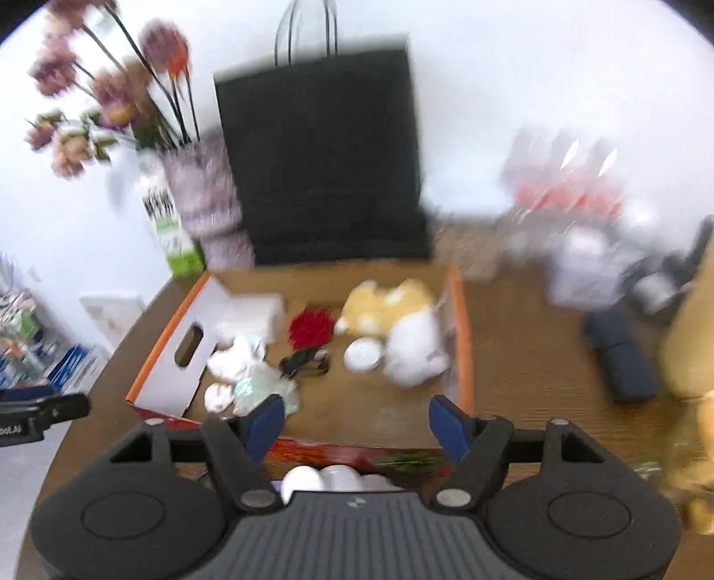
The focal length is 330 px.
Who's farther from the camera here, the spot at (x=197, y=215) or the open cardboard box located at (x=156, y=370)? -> the spot at (x=197, y=215)
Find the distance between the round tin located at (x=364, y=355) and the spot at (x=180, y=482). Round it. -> 31 cm
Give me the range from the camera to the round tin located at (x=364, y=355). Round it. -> 37 cm
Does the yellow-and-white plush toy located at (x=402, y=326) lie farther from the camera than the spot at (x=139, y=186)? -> no
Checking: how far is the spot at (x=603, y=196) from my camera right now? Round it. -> 35 cm
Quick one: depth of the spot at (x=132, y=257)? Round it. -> 73 cm
